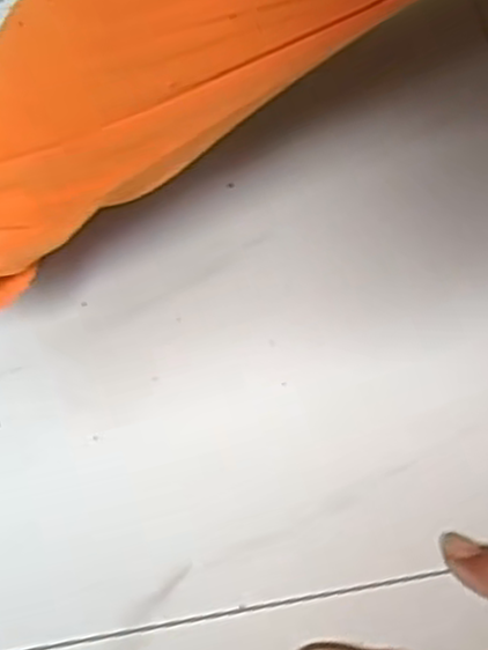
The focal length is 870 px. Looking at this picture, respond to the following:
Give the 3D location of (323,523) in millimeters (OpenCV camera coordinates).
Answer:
(38, 93, 418)

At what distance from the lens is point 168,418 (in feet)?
1.482

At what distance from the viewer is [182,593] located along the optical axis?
41.0 cm

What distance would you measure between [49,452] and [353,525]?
0.155m

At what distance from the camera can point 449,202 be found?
0.491 meters

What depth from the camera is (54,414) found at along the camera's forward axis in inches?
18.01

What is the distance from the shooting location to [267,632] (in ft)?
1.314

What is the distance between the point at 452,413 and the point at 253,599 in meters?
0.131

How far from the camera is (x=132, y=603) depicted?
0.411 m

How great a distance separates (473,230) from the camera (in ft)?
1.586

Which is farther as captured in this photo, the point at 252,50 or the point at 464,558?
the point at 464,558

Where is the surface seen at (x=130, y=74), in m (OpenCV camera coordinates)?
(-0.037, -0.082, 0.279)

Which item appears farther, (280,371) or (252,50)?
(280,371)

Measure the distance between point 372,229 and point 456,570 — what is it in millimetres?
191

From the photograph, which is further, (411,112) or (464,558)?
(411,112)

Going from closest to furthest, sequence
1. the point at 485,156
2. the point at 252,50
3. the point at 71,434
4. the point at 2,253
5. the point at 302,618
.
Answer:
the point at 252,50 < the point at 2,253 < the point at 302,618 < the point at 71,434 < the point at 485,156

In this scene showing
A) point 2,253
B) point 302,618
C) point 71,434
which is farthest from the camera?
point 71,434

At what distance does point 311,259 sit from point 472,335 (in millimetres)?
97

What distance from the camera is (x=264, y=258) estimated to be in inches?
19.00

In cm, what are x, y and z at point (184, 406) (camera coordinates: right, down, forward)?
(-3.0, 4.1, 45.4)

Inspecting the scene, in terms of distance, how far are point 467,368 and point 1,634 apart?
0.838 feet

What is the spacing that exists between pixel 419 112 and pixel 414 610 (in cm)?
28.0

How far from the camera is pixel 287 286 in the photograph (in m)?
0.477
